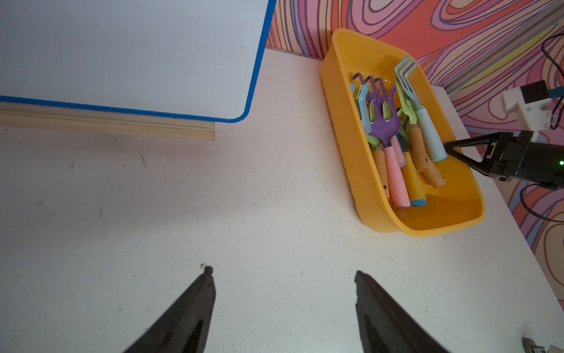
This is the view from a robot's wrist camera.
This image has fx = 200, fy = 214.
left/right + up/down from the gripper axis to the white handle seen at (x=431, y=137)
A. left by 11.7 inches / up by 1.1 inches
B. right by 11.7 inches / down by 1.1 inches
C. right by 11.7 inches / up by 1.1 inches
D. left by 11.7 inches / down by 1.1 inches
B.
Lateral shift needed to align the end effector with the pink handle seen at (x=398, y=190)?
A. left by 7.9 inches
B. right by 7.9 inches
B.
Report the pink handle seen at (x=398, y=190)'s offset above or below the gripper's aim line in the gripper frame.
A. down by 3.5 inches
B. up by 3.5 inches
A.
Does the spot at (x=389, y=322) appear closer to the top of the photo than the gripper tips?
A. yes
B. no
B.
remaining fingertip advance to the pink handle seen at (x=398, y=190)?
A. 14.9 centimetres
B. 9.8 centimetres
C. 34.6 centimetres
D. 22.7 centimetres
D.
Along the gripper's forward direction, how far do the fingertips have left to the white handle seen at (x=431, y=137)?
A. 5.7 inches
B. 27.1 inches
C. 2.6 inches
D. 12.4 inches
D.
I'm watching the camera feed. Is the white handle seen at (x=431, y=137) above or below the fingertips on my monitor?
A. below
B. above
B.
